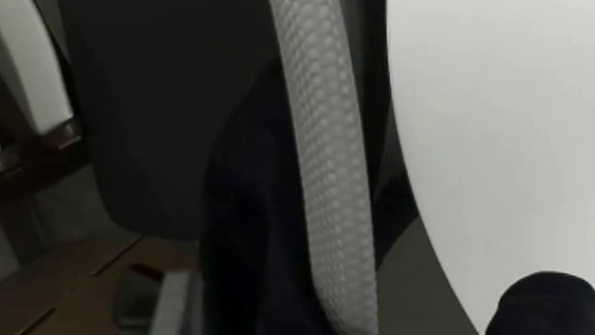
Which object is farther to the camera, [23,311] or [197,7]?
[23,311]

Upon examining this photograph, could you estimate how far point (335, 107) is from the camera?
0.766 feet

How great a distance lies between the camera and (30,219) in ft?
4.57

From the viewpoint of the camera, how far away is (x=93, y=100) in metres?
0.91

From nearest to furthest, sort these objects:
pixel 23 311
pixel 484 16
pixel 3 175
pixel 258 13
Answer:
pixel 484 16
pixel 258 13
pixel 3 175
pixel 23 311

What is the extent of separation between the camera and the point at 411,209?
2.092 feet

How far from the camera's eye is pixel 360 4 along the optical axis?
608 millimetres

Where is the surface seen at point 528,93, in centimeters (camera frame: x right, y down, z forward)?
(15.9, -5.0, 54.6)

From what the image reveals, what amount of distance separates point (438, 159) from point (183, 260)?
1.397 ft

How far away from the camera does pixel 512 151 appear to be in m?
0.56

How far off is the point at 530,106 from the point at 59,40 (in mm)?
760

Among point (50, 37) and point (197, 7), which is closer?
point (197, 7)

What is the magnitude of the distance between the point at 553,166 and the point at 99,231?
3.179 ft

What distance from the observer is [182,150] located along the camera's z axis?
0.83 meters

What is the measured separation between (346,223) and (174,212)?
638 millimetres

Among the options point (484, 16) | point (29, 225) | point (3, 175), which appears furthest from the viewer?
point (29, 225)

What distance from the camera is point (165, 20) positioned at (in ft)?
2.65

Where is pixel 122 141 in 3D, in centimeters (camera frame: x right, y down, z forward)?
(-20.3, -3.0, 88.9)

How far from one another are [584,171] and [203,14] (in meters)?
0.40

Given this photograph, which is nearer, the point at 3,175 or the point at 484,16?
the point at 484,16

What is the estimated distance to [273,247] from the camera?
274 mm

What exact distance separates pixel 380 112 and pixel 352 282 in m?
0.39

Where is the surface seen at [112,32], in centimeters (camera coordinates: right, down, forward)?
(-20.5, -14.9, 85.9)
